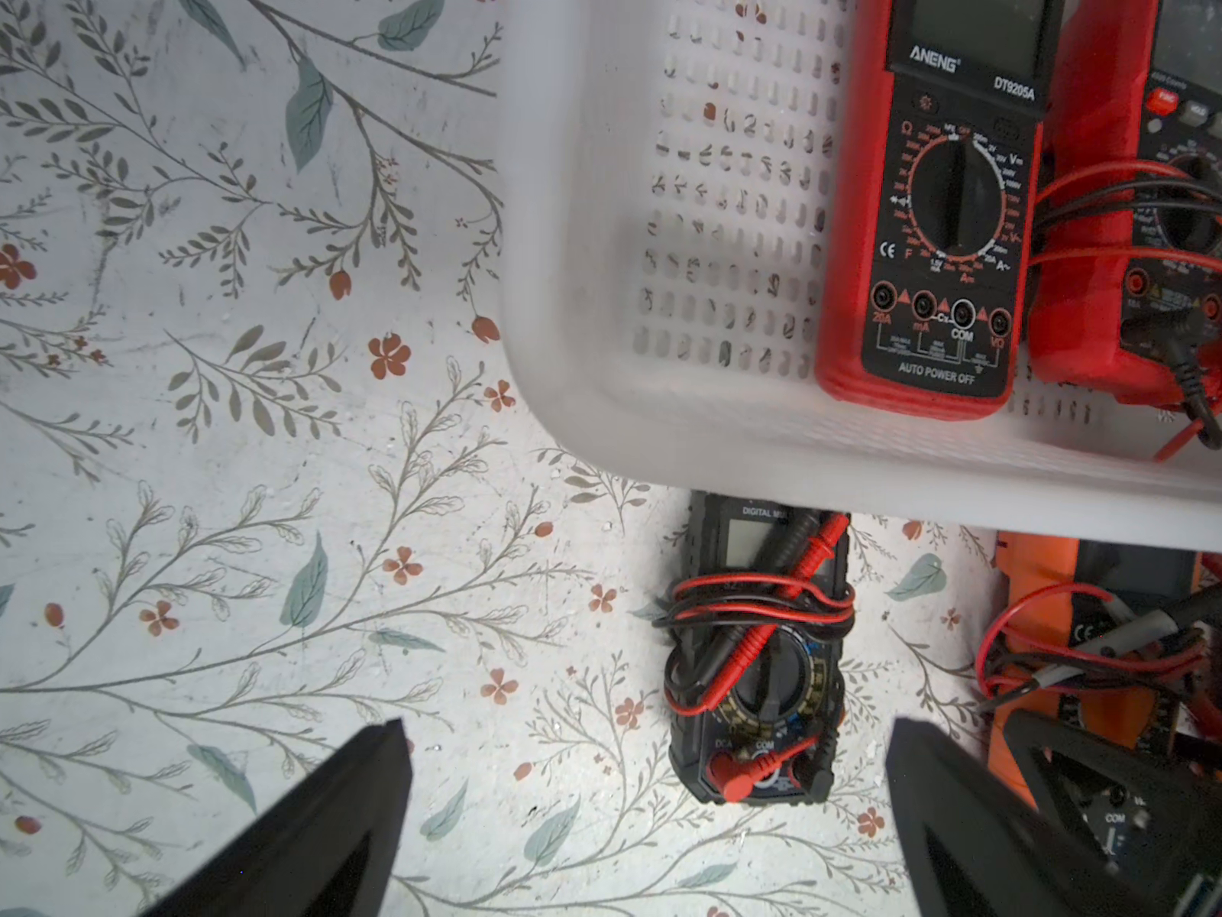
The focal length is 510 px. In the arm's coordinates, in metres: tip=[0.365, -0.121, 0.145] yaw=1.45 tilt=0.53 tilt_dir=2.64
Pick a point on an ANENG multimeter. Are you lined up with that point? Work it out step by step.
ANENG multimeter: at (955, 62)
Spot straight below the gripper: (577, 591)
Gap right in the picture ≈ 0.151 m
Gap up in the picture ≈ 0.206 m
Picture right, in the arm's axes = (cos(yaw), sin(yaw)) = (cos(1.45), sin(1.45)) = (0.121, 0.993)
Picture up, in the arm's axes = (-sin(yaw), cos(yaw)) = (-0.993, 0.121)
Move = gap right · picture right + gap up · picture up = 0.151 · (0.121, 0.993) + 0.206 · (-0.993, 0.121) = (-0.186, 0.175) m
New position = tip + move = (0.365, -0.121) + (-0.186, 0.175) = (0.179, 0.054) m
Distance to move = √((-0.186)² + 0.175²) = 0.255 m
Lined up (within 0.02 m)? 0.255 ≥ 0.02, so no
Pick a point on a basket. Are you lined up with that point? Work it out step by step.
Basket: at (669, 150)
Spot straight below the gripper: (577, 591)
Gap right in the picture ≈ 0.040 m
Gap up in the picture ≈ 0.179 m
Picture right, in the arm's axes = (cos(yaw), sin(yaw)) = (cos(1.45), sin(1.45)) = (0.121, 0.993)
Picture up, in the arm's axes = (-sin(yaw), cos(yaw)) = (-0.993, 0.121)
Move = gap right · picture right + gap up · picture up = 0.040 · (0.121, 0.993) + 0.179 · (-0.993, 0.121) = (-0.173, 0.061) m
New position = tip + move = (0.365, -0.121) + (-0.173, 0.061) = (0.192, -0.060) m
Distance to move = √((-0.173)² + 0.061²) = 0.183 m
Lined up (within 0.02 m)? 0.183 ≥ 0.02, so no
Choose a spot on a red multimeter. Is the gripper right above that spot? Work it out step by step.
Red multimeter: at (1168, 81)
Spot straight below the gripper: (577, 591)
Gap right in the picture ≈ 0.234 m
Gap up in the picture ≈ 0.196 m
Picture right, in the arm's axes = (cos(yaw), sin(yaw)) = (cos(1.45), sin(1.45)) = (0.121, 0.993)
Picture up, in the arm's axes = (-sin(yaw), cos(yaw)) = (-0.993, 0.121)
Move = gap right · picture right + gap up · picture up = 0.234 · (0.121, 0.993) + 0.196 · (-0.993, 0.121) = (-0.166, 0.256) m
New position = tip + move = (0.365, -0.121) + (-0.166, 0.256) = (0.199, 0.135) m
Distance to move = √((-0.166)² + 0.256²) = 0.305 m
Lined up (within 0.02 m)? 0.305 ≥ 0.02, so no
